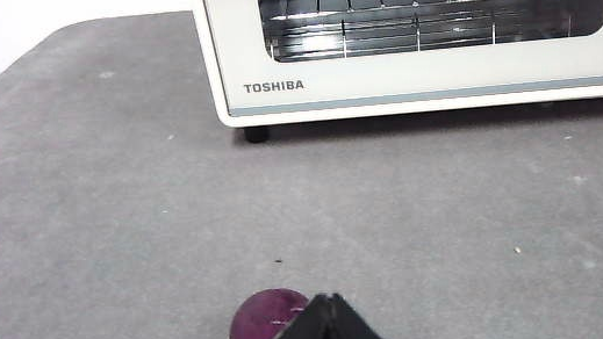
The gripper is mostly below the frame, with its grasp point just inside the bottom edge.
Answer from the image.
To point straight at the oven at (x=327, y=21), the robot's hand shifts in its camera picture up.
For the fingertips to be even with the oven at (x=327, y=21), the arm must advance 25.9 centimeters.
